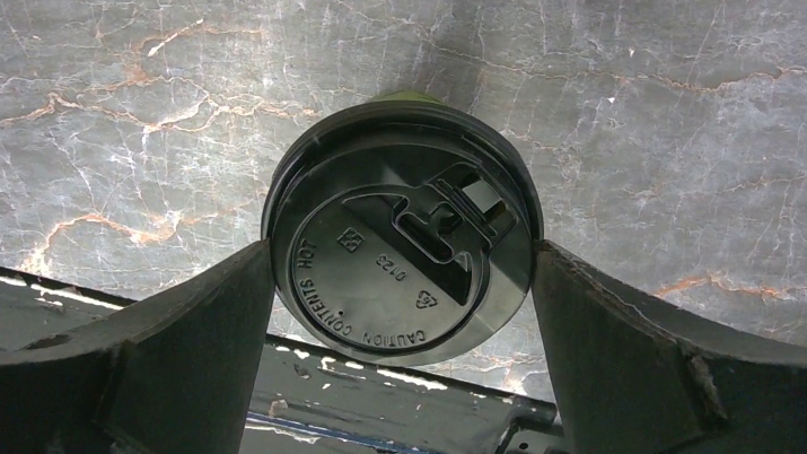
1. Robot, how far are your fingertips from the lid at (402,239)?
Around 7 mm to the lid at (402,239).
